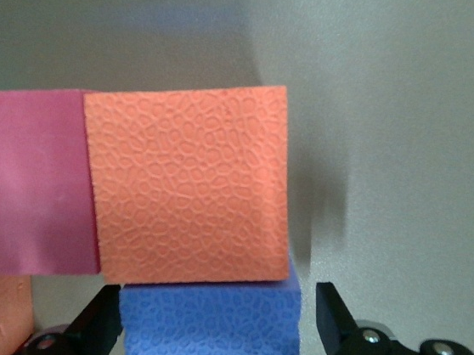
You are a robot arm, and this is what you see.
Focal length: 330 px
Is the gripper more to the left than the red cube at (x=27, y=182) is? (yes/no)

No.

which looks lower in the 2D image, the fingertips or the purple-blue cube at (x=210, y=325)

The purple-blue cube at (x=210, y=325).

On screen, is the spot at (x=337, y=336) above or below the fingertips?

Below.

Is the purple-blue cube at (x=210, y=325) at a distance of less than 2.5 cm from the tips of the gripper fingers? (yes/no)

No.

